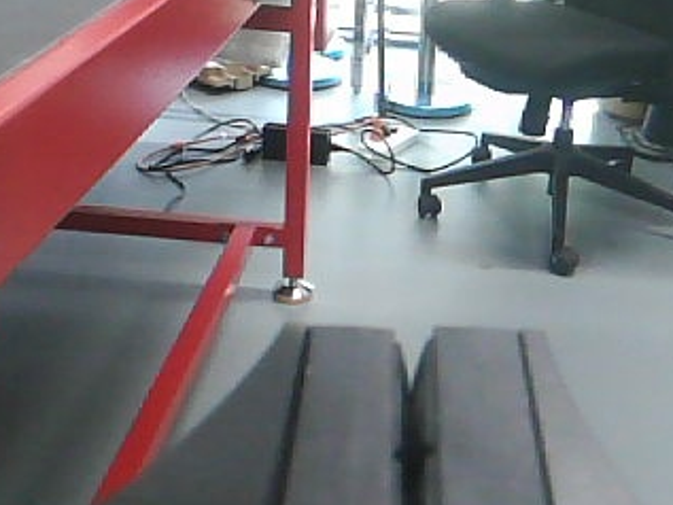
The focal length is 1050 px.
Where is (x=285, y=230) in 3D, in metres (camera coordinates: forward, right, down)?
(1.932, -0.093, -0.042)

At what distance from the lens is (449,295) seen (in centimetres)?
202.5

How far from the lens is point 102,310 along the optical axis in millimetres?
1937

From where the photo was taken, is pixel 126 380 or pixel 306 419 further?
pixel 126 380

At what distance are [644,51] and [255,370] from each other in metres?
2.058

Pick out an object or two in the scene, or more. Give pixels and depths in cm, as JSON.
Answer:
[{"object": "red table", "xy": [56, 54], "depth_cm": 70.9}]

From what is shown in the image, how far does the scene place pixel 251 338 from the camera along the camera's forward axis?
186.4cm

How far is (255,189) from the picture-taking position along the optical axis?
8.092ft

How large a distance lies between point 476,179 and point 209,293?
0.844m

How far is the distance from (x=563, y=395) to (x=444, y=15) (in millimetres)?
2199

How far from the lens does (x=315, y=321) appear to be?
6.164 feet

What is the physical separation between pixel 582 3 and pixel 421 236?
2.273 feet

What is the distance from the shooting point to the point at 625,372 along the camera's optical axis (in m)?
1.793

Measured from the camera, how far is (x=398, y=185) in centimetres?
251.7

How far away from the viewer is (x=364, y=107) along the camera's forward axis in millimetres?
3046

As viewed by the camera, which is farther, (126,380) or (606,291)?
(606,291)

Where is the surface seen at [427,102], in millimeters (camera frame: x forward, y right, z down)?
(2984, 265, -435)

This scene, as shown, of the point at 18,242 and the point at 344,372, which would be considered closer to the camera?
the point at 344,372
